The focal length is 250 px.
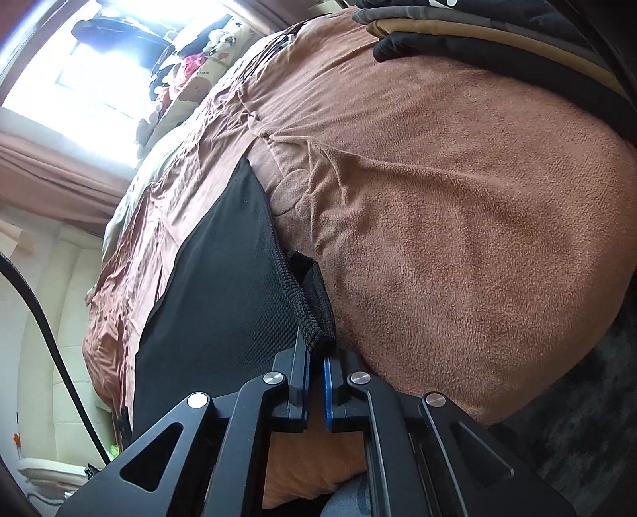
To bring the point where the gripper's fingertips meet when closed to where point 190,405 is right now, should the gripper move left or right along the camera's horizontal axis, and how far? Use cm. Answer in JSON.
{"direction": "left", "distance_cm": 4.0}

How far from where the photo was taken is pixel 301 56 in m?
0.36

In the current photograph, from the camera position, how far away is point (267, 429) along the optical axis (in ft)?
0.20

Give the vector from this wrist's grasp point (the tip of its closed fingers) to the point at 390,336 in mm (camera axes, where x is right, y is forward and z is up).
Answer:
(41, 5, -3)

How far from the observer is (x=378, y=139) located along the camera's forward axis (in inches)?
7.15

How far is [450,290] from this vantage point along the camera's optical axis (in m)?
0.12

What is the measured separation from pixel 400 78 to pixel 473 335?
238 millimetres

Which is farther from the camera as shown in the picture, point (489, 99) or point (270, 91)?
point (270, 91)

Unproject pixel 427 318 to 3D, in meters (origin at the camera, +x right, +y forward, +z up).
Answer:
(0.060, 0.123, -0.027)

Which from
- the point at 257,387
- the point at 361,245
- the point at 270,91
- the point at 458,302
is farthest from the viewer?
the point at 270,91

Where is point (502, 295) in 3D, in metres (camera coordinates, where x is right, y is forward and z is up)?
(0.094, 0.099, -0.014)

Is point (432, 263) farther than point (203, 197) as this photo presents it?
No

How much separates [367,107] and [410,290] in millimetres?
183

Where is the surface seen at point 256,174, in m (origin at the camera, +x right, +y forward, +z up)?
(-0.077, 0.293, 0.119)

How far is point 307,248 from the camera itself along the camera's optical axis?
0.641 feet

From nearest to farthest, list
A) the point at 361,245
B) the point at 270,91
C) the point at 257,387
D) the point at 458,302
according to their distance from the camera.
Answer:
the point at 257,387 < the point at 458,302 < the point at 361,245 < the point at 270,91

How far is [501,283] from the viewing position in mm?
102

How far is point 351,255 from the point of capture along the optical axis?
6.52 inches

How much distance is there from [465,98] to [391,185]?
4.17 inches

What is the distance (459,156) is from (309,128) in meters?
0.17

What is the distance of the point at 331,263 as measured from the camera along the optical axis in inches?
6.84

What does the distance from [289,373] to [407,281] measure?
0.283ft

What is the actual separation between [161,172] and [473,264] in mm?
959

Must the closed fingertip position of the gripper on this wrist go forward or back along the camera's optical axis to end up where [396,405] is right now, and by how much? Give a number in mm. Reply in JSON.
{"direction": "back", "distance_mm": 65}

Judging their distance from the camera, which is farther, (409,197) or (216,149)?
(216,149)

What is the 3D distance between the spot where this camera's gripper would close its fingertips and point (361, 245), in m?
0.07

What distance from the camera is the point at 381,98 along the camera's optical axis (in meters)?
0.19
